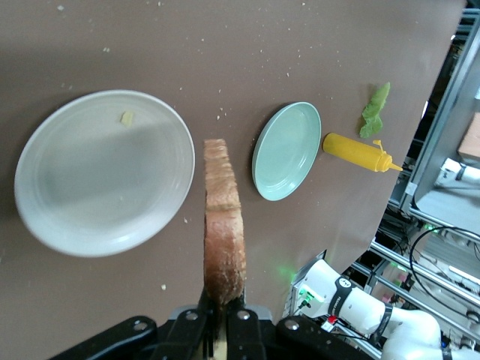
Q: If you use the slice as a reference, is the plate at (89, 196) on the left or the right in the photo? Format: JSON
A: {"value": "left"}
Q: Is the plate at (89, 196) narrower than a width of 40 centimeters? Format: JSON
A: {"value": true}
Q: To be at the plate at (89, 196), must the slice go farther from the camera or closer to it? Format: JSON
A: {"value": "farther"}
